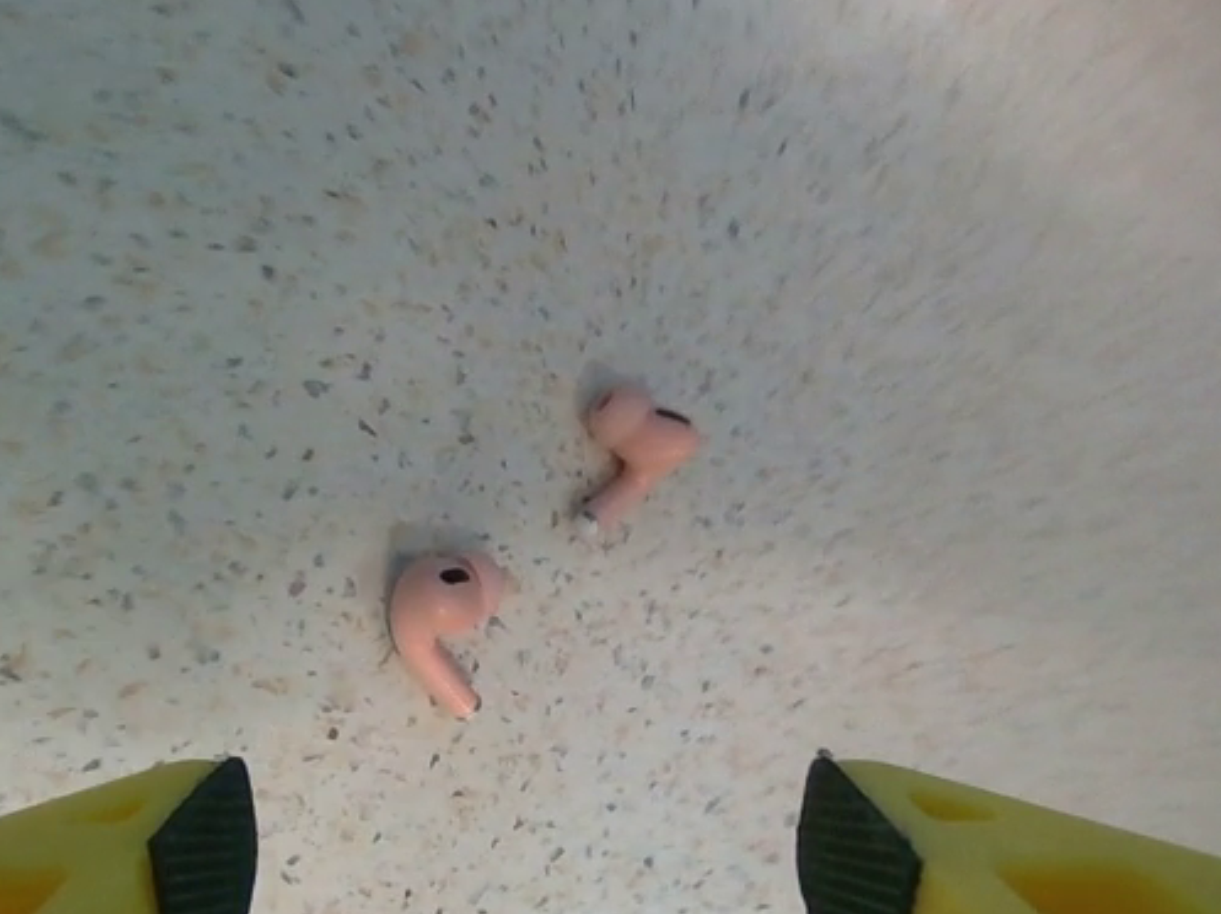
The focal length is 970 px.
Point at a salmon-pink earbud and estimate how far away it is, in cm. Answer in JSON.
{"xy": [445, 595], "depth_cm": 16.8}
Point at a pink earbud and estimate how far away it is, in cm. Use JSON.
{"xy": [652, 441], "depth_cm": 19.5}
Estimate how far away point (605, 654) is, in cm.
20.4
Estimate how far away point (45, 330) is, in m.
0.144
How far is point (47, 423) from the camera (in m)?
0.144
